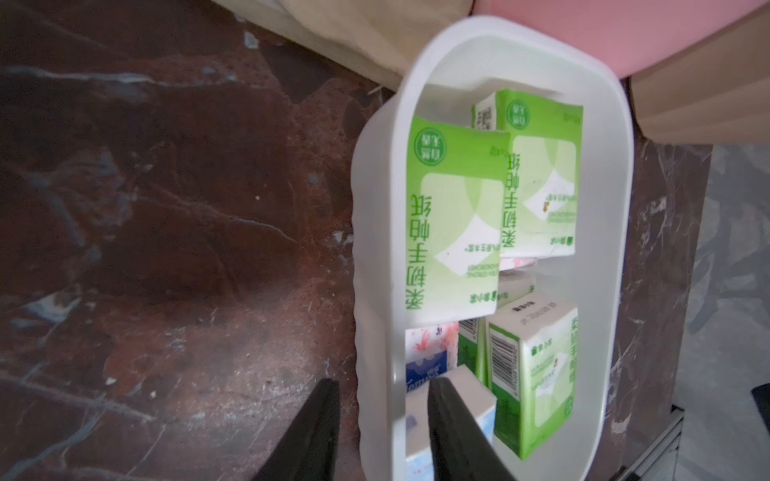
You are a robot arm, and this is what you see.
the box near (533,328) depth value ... 14.1 cm
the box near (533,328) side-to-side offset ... Right by 7.9 cm
